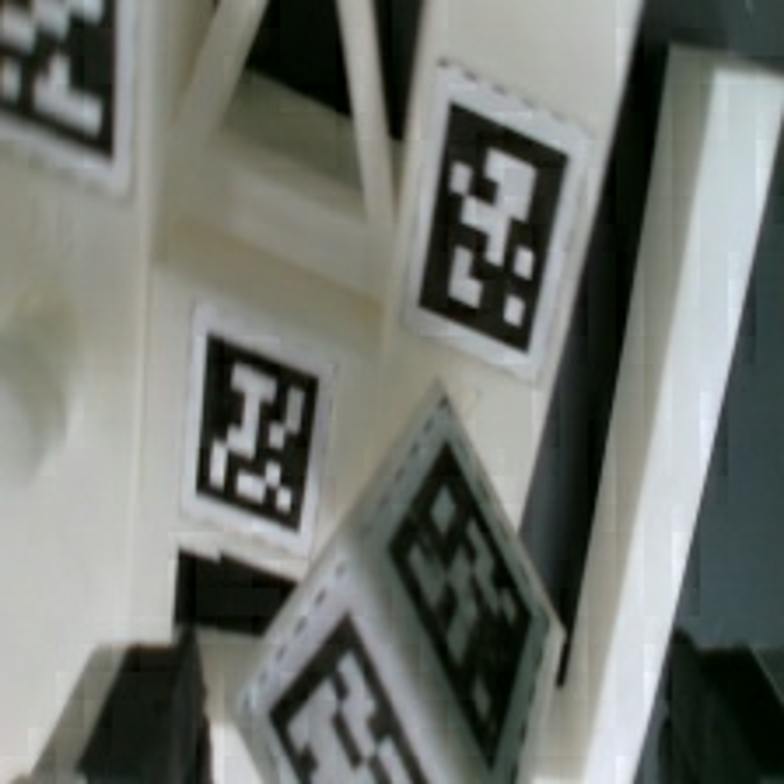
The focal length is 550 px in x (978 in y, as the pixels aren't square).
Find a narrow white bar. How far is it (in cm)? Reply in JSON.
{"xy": [719, 127], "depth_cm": 15.7}
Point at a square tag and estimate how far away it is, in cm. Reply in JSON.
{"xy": [260, 407], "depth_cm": 11.4}
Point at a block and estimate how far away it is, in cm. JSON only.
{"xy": [421, 642], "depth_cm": 7.9}
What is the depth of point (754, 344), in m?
0.206
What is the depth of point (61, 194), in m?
0.106
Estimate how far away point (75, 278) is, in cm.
11.0
